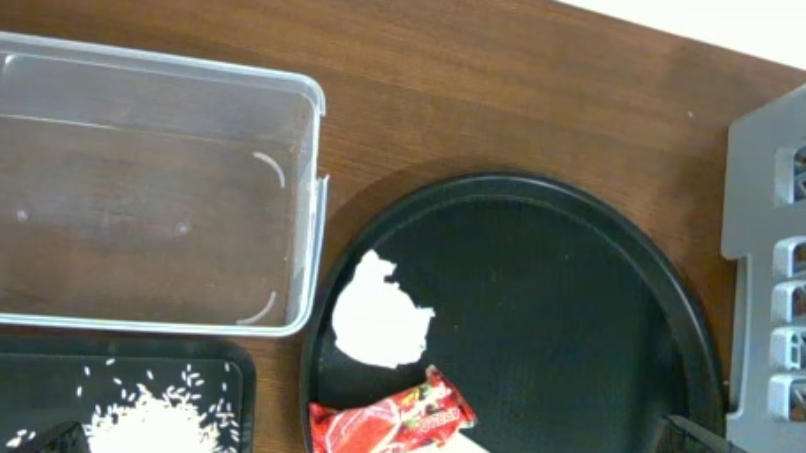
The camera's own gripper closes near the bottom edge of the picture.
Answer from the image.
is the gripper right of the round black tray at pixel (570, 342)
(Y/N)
N.
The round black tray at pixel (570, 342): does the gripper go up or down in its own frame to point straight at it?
down
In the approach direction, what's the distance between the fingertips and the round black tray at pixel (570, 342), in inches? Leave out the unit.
13.5
